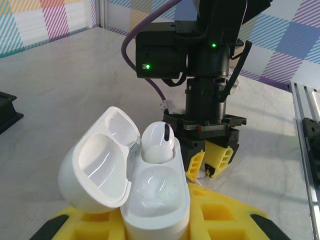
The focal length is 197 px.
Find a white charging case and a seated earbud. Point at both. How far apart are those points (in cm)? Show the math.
White charging case: at (156, 197), depth ≈ 6.1 cm
Seated earbud: at (159, 144), depth ≈ 8.0 cm
Gap across the image ≈ 1.4 cm
Depth gap = 8.0 - 6.1 = 1.9 cm
Total distance = sqrt(gap across the image^2 + depth gap^2) = sqrt(1.4^2 + 1.9^2) = 2.4 cm
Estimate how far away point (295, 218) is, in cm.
28.1
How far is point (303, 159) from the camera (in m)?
0.378
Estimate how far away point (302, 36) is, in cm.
56.5
